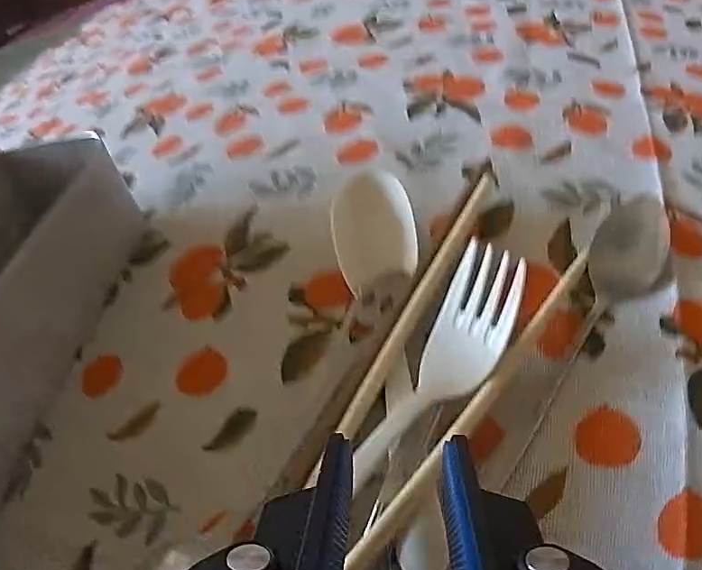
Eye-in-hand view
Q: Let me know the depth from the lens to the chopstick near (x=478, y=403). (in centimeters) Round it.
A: Roughly 16 centimeters
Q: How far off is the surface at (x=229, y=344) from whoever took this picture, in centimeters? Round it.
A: Roughly 21 centimeters
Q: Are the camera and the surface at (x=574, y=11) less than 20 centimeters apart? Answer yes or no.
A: No
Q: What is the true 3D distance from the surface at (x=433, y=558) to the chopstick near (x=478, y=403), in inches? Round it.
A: Roughly 2 inches
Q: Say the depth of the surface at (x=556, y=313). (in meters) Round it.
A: Roughly 0.19 meters
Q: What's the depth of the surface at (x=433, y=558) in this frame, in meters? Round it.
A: Roughly 0.13 meters
